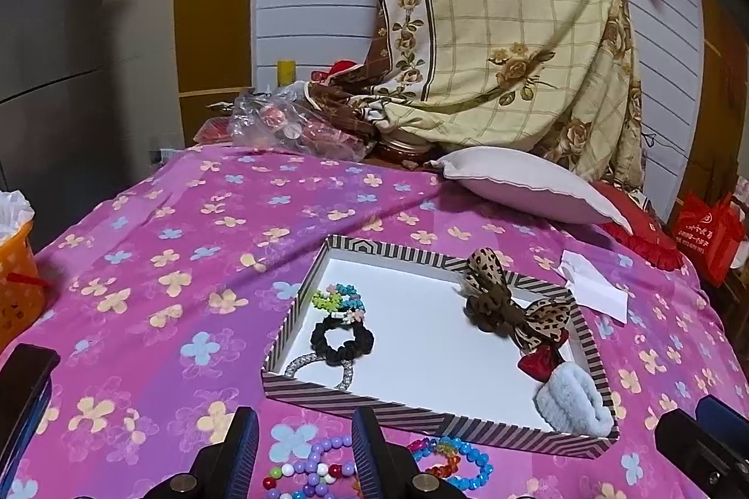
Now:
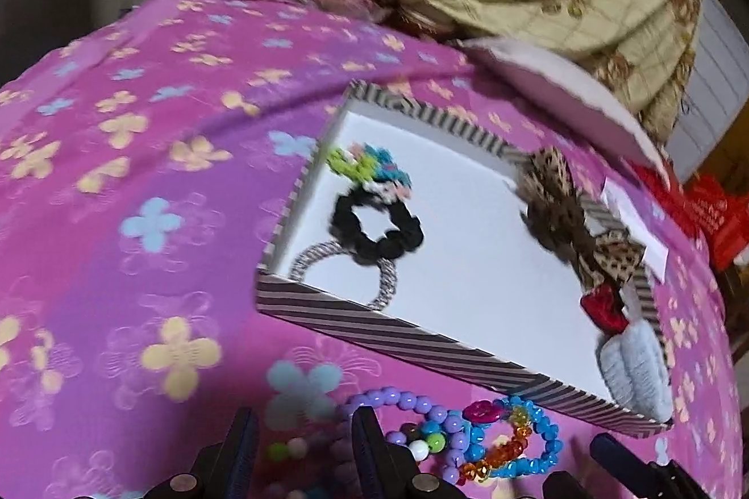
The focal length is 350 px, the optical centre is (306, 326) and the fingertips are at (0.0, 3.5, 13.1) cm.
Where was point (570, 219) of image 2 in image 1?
[494, 302]
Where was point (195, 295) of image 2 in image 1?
[228, 390]
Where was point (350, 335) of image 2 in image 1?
[323, 406]
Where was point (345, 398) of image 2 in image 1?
[318, 444]
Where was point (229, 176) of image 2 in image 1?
[247, 316]
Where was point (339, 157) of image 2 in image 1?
[319, 296]
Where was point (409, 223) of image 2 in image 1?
[364, 334]
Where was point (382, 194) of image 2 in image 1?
[344, 318]
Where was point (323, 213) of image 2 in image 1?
[307, 336]
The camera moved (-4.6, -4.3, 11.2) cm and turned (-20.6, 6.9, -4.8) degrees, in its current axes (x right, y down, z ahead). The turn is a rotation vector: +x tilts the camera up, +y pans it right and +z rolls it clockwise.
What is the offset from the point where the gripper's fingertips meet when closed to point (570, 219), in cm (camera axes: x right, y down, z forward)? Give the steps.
Same point in image 1: (494, 302)
Lens distortion: too large to triangulate
Depth ≈ 21.1 cm
Right of the camera ≈ 21.1 cm
Down from the camera ≈ -8.6 cm
From the fingertips = (right, down, depth) - fingertips = (21.1, -8.6, 21.1) - (0.0, 3.5, 13.1) = (21.1, -12.1, 8.0) cm
Between the fingers? no
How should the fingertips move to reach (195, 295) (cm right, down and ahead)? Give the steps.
Same point in image 1: (228, 390)
Lens distortion: small
With the camera's turn undone = (228, 390) rotated by (20.6, -6.9, 4.8) degrees = (182, 254)
Shift in y = 254 - 295 = -41 px
Pixels from centre = 254 - 326 = -72 px
Depth = (focal length · move down - pixels from centre · move ahead) / shift = (350 · (-4.3) - (-72) · 11.2) / (-41) = (-1505 - (-806.4)) / (-41) = -698.6 / (-41) = 17.0 cm
Right of the camera ≈ -5.6 cm
Down from the camera ≈ -1.5 cm
From the fingertips = (right, down, depth) - fingertips = (-5.6, -1.5, 17.0) - (0.0, 3.5, 13.1) = (-5.6, -5.0, 3.9) cm
Between the fingers? no
